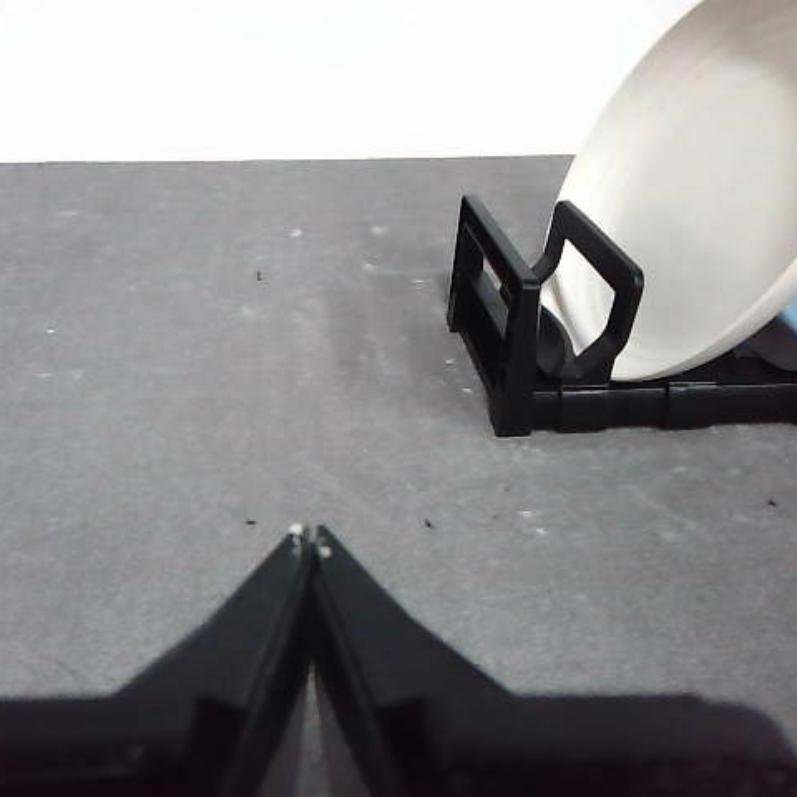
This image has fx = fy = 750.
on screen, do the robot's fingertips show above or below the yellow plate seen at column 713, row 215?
The robot's fingertips appear below the yellow plate seen at column 713, row 215 in the picture.
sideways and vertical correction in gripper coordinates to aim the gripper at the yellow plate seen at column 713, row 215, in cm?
You'd move 19.4 centimetres to the right and 2.7 centimetres up.
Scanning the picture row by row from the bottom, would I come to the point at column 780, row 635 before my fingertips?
Yes.
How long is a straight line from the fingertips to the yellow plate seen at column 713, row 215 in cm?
32.5 centimetres, roughly.
